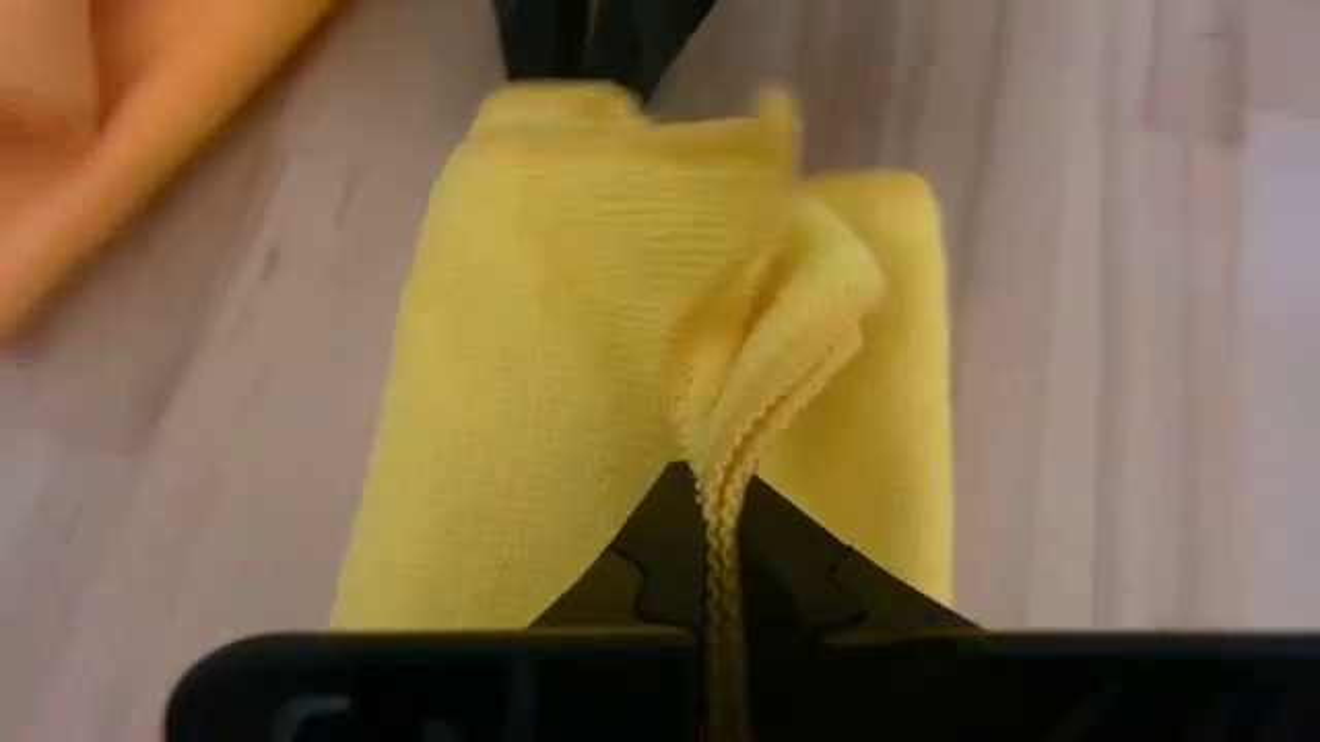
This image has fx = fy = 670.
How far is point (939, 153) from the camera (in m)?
0.162
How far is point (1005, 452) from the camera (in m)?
0.144
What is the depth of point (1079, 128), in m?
0.166
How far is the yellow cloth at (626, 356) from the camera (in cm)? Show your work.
Real size ≈ 9.9 cm
Endpoints: (394, 356), (945, 356)
Apparent size = 945 − 394 = 551 px
Distance from the camera = focal length × real size ÷ apparent size = 670 × 9.9 ÷ 551 = 12.0 cm
